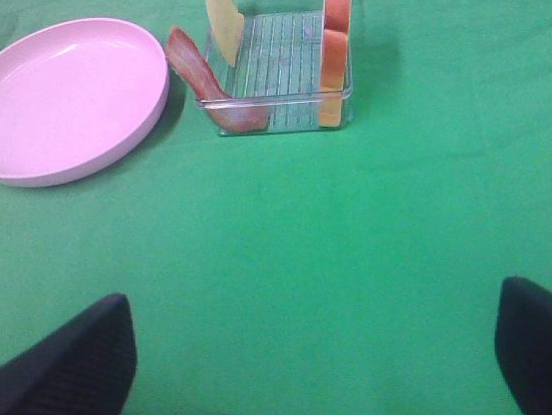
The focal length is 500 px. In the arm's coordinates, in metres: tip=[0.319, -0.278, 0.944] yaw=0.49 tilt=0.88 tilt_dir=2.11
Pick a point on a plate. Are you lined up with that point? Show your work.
Plate: pixel (79, 89)
Spot straight below the gripper: (318, 414)
Gap right in the image ≈ -0.224 m
Gap up in the image ≈ 0.295 m
Image right, in the arm's axes = (cos(yaw), sin(yaw)) = (cos(0.49), sin(0.49)) = (0.882, 0.471)
Image up, in the arm's axes = (-sin(yaw), cos(yaw)) = (-0.471, 0.882)
Move = gap right × image right + gap up × image up = -0.224 × (0.882, 0.471) + 0.295 × (-0.471, 0.882) = (-0.337, 0.155) m
Goal = tip + move = (0.319, -0.278) + (-0.337, 0.155) = (-0.018, -0.123) m
Length of the move = √((-0.337)² + 0.155²) = 0.371 m
Lined up (within 0.02 m)? 0.371 ≥ 0.02, so no
